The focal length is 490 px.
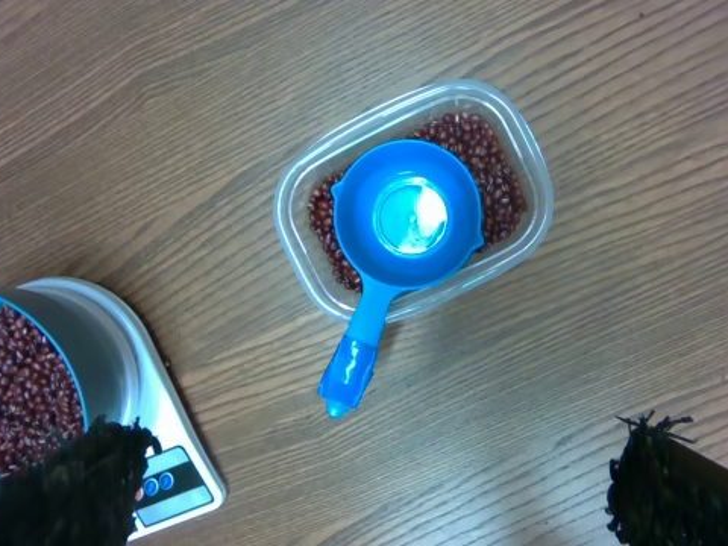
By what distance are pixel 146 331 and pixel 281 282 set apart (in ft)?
0.369

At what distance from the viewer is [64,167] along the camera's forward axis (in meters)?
0.397

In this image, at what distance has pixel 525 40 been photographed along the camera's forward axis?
33.5cm

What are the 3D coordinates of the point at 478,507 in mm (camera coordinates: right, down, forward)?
(90, 183, 379)

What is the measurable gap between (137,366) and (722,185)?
444mm

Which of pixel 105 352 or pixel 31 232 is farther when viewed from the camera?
pixel 31 232

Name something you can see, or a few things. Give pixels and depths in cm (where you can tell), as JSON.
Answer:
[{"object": "blue scoop", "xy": [405, 220], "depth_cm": 31.4}, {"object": "clear tub", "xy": [534, 152]}]

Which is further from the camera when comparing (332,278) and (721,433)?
(721,433)

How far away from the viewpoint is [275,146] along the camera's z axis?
370 mm

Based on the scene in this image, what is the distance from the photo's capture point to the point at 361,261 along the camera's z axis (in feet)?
0.986

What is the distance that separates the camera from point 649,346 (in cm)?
34.6

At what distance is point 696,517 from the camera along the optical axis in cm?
7.2

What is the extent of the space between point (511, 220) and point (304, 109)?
175mm

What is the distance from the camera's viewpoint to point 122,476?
0.089m

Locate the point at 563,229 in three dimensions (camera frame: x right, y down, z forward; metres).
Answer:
(0.143, -0.031, 0.346)

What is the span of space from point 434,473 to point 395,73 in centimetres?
30.3

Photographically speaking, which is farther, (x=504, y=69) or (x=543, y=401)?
(x=543, y=401)

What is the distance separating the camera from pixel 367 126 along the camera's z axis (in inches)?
11.36
